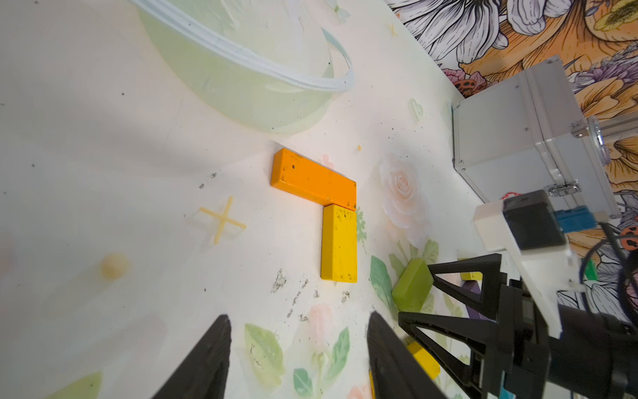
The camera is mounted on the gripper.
The camera is separated from the green block located at [411, 291] by 27 cm.
Subtracting the depth of pixel [105, 296] from that of pixel [461, 16] gives 33 cm.
Along the camera's viewing axis, pixel [38, 293] is 10 cm out.
Measured in 3D, the distance from pixel [38, 293] to the green block located at [411, 291] is 28 cm.
